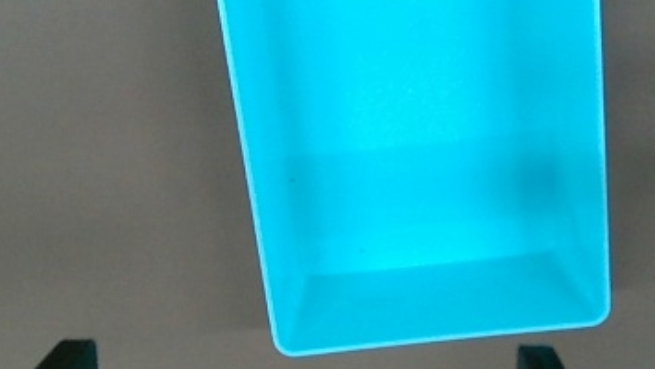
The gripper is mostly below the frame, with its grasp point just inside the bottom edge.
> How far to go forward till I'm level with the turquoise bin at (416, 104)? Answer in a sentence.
Along the tool axis, the turquoise bin at (416, 104) sits beyond the tool tip by 39.9 cm.
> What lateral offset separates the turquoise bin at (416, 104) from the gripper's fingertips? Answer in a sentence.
The lateral shift required before the jaws line up with the turquoise bin at (416, 104) is 5.8 cm to the right.
